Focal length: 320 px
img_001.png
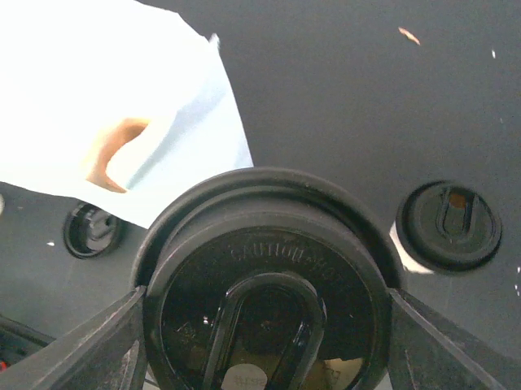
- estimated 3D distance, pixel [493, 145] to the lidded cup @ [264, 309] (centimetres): 45.9
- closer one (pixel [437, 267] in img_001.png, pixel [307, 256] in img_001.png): pixel [307, 256] in img_001.png
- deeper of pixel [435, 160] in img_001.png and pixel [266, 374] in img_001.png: pixel [435, 160] in img_001.png
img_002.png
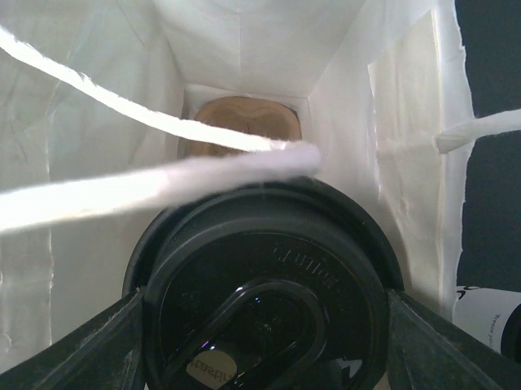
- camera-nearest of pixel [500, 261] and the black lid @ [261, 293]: black lid @ [261, 293]
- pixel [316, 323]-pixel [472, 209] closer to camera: pixel [316, 323]
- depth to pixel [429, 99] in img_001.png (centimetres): 45.0
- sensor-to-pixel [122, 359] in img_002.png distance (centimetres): 7.3
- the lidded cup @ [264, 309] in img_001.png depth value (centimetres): 9.0
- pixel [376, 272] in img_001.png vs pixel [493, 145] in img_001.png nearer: pixel [376, 272] in img_001.png
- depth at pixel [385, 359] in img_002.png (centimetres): 8.7
